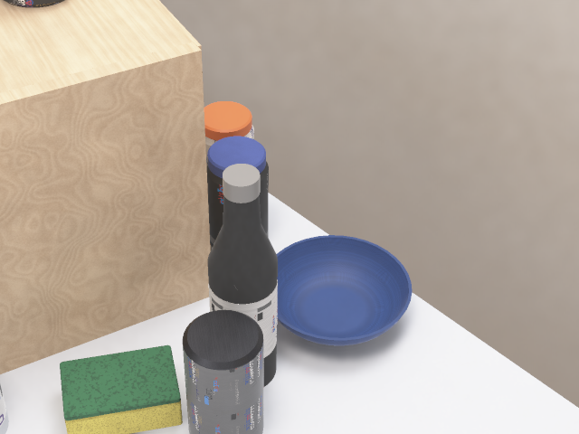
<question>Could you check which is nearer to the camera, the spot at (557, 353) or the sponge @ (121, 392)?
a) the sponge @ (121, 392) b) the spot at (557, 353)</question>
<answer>a) the sponge @ (121, 392)</answer>
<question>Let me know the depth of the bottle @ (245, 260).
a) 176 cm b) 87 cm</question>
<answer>b) 87 cm</answer>
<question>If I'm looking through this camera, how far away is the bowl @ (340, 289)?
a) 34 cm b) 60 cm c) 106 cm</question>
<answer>c) 106 cm</answer>
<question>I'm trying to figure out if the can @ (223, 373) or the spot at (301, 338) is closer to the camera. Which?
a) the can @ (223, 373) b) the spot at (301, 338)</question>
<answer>a) the can @ (223, 373)</answer>
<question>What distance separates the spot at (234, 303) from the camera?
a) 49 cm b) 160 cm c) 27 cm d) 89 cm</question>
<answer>d) 89 cm</answer>
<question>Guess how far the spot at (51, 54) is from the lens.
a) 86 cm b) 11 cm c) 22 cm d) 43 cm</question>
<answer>a) 86 cm</answer>
